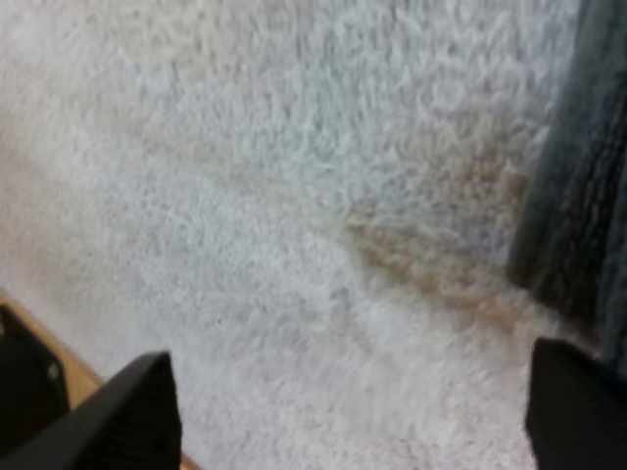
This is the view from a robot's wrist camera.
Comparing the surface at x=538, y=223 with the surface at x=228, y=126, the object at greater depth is the surface at x=228, y=126.
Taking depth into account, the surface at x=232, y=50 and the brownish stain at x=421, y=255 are 8.0 cm apart.
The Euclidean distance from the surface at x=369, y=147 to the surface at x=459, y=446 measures 8.3 cm.
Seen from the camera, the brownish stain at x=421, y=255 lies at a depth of 14.9 cm.
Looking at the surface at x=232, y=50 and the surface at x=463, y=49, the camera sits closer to the surface at x=463, y=49.
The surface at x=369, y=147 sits 14.9 cm from the camera.
